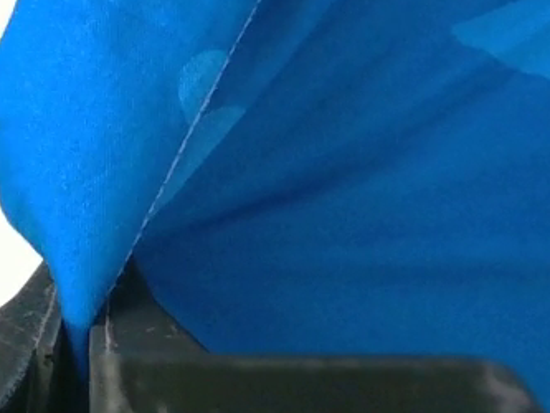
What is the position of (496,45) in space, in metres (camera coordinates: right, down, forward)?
(0.051, -0.038, 0.182)

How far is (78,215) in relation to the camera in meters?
0.11

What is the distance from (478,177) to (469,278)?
2.4 centimetres

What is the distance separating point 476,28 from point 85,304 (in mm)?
123

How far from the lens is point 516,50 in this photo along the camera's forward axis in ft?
0.60

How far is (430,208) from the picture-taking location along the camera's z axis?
7.23 inches

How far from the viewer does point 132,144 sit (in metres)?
0.12

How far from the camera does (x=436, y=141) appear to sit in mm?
182

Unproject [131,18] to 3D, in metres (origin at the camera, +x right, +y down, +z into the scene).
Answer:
(-0.026, -0.034, 0.126)

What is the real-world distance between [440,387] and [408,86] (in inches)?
5.88

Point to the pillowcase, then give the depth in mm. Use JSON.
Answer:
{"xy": [433, 104], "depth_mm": 181}

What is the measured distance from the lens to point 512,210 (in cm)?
18.7

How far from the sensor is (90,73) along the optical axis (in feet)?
0.40

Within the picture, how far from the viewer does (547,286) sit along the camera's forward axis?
0.19 metres
